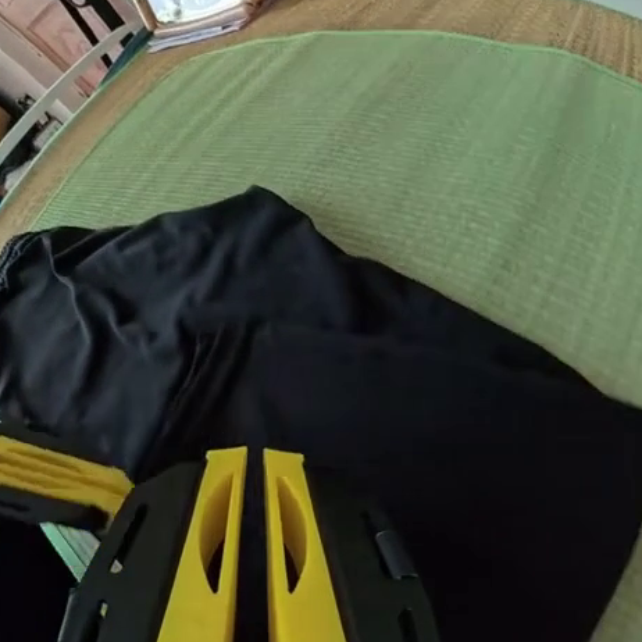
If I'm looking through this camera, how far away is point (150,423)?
roughly 0.253m
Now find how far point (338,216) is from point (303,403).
roughly 0.171m
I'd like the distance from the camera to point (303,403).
roughly 0.225m
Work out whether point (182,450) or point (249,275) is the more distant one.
point (249,275)
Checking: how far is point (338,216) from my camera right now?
roughly 0.330m
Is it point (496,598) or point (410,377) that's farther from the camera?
point (410,377)
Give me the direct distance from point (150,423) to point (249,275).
roughly 0.131m
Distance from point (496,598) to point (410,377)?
roughly 0.122m
